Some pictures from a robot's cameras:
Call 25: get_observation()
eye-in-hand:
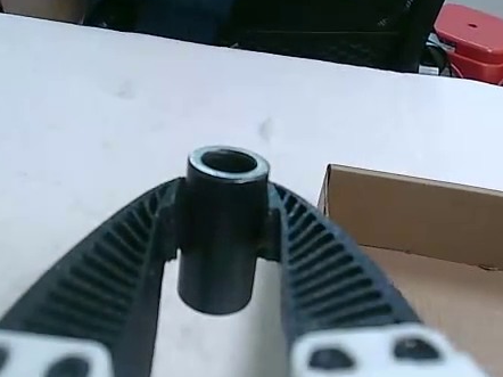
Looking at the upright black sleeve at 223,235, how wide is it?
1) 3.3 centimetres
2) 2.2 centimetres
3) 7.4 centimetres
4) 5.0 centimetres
2)
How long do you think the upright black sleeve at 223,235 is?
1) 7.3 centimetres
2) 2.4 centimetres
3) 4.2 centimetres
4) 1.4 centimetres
3)
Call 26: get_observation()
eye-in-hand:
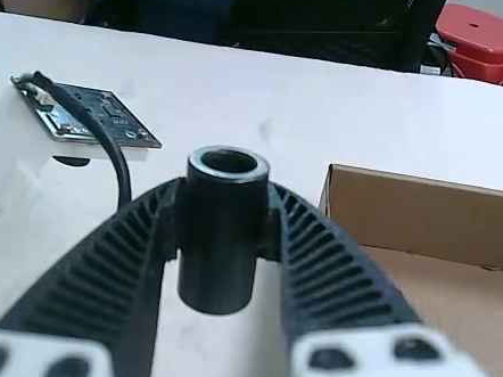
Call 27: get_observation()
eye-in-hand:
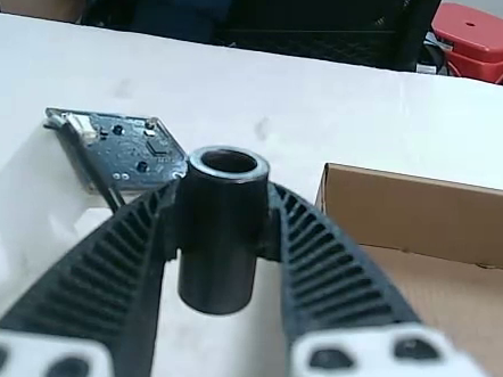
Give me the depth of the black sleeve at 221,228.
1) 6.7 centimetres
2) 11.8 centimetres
2)
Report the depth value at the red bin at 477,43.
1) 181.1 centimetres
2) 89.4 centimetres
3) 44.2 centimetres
1)
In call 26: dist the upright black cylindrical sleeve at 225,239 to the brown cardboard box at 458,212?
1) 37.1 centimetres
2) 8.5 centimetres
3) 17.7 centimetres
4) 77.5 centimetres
3)
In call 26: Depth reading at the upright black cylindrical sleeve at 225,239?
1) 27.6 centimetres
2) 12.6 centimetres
2)
